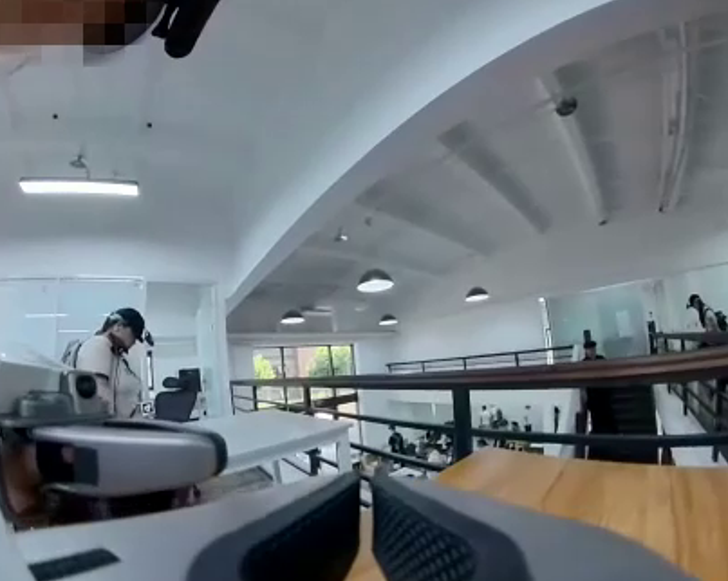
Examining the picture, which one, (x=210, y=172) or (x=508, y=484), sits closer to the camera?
(x=508, y=484)

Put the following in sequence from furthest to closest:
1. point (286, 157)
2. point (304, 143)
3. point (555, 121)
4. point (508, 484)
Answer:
point (555, 121) → point (286, 157) → point (304, 143) → point (508, 484)

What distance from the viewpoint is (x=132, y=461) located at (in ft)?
0.272

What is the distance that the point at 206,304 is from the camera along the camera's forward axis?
11.419 feet

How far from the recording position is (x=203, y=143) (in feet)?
8.548

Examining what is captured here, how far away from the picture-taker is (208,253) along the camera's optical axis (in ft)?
11.390

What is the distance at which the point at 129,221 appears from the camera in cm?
288.2

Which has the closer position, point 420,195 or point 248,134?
point 248,134

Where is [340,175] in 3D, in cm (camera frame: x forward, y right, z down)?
(157.8, -13.5, -67.1)

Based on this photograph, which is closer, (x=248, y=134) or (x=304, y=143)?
(x=304, y=143)

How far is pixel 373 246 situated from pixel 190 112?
11.687 ft

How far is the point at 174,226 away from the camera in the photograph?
322.8 centimetres

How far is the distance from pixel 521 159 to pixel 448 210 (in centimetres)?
138.7

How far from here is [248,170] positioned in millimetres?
3110

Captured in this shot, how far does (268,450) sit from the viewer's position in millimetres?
940

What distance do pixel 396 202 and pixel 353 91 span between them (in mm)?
2652

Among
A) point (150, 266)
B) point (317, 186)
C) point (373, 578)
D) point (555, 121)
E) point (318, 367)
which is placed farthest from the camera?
point (318, 367)

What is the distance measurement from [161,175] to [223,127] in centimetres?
109.9

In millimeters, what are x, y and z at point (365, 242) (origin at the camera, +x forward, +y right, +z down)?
(5007, 30, -873)

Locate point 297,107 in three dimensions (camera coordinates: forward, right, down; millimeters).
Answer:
(2164, -556, -1579)

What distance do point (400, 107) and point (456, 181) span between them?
111.92 inches

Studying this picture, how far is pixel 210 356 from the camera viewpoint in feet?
11.007

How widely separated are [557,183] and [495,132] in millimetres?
1617
